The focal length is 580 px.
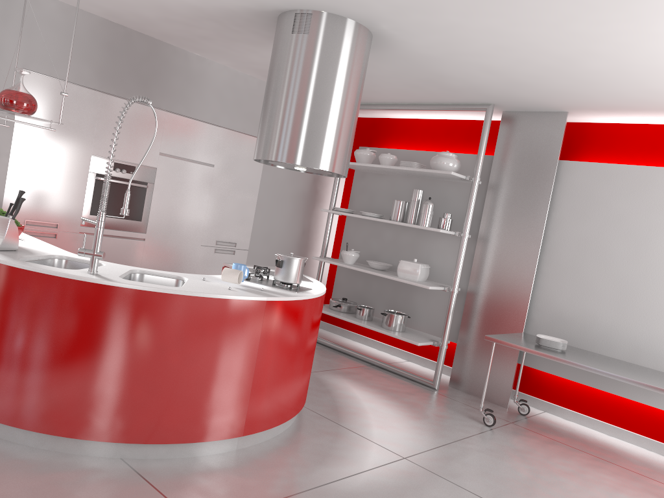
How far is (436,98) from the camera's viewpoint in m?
5.23

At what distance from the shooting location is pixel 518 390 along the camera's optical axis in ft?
16.1

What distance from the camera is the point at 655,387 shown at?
3652 mm

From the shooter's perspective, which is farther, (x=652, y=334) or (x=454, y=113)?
(x=454, y=113)

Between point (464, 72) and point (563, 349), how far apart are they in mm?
2202

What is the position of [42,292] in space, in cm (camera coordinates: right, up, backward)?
(-138, -21, -274)

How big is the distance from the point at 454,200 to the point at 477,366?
160 centimetres

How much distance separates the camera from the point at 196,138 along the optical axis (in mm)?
5385

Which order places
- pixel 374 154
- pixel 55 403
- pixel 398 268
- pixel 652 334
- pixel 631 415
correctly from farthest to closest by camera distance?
pixel 374 154 → pixel 398 268 → pixel 631 415 → pixel 652 334 → pixel 55 403

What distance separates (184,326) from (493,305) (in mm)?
3183

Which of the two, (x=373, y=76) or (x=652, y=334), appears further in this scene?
(x=373, y=76)

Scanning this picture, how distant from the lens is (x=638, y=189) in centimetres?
451

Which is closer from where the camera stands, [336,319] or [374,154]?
[374,154]

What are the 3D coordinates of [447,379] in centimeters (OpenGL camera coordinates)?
(114, -128, -566)

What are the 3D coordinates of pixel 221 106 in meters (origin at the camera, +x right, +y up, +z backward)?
(-1.06, 1.37, -5.52)

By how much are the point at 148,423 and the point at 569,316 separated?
3490mm

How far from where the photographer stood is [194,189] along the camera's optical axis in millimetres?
5462

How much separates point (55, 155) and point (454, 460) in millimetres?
3695

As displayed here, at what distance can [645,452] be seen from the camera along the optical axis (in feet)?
14.8

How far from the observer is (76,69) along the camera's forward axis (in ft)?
14.8

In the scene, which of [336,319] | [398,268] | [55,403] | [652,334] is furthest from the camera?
[336,319]

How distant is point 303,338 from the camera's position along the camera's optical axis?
3.50m

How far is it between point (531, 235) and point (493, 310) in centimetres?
75
